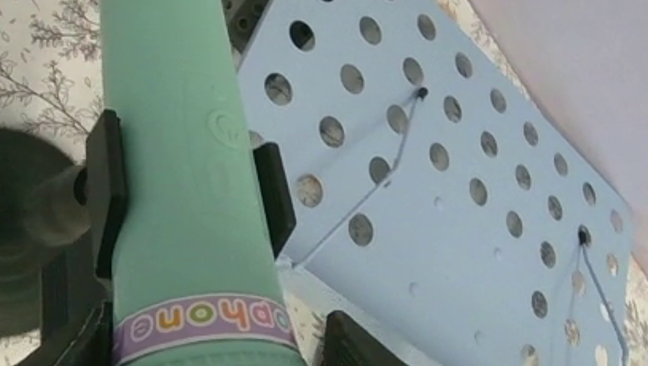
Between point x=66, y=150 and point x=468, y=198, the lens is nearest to point x=66, y=150.
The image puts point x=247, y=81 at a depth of 384 millimetres.
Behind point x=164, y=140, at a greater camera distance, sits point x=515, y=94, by 425 millimetres.
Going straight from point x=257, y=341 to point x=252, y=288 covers 12 millimetres.
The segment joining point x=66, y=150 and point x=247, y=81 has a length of 109 millimetres.
